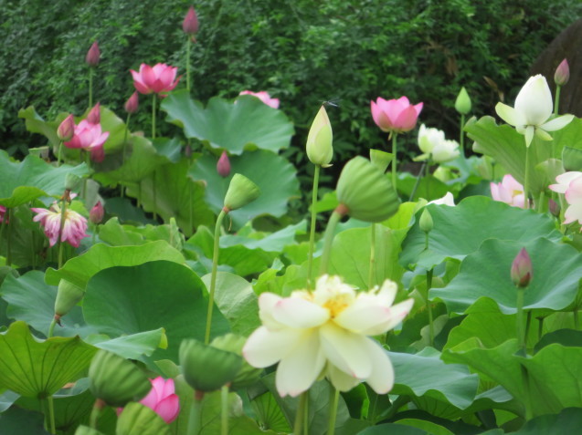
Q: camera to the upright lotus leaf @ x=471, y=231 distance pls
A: Around 260.4cm.
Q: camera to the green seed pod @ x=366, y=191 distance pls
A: Around 163.6cm.
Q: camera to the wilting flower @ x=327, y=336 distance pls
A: Around 153.4cm.
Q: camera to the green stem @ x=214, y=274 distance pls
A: Around 206.1cm.
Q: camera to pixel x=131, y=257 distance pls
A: Around 241.1cm.
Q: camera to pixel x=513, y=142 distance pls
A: Around 298.7cm.
